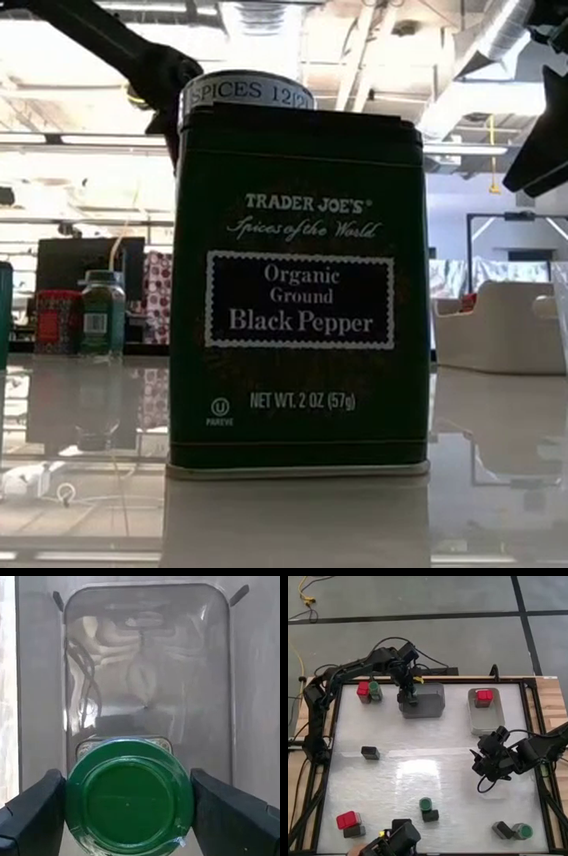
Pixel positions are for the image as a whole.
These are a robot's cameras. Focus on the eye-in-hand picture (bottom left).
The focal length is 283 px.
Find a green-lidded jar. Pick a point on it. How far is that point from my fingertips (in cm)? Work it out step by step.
Where the fingertips would meet: pixel (125, 784), depth: about 11.0 cm
Green-lidded jar: pixel (130, 799), depth: about 9.3 cm
Ahead = object depth - fingertip depth = 9.3 - 11.0 = -1.7 cm
Right of the fingertips: about 0.0 cm
Down from the fingertips: about 0.2 cm
Straight-line distance = sqrt(ahead^2 + right^2 + down^2) = sqrt((-1.7)^2 + 0.0^2 + 0.2^2) = 1.7 cm
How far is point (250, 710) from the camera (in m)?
0.206
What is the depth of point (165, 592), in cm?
21.0
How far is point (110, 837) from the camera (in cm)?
9.3
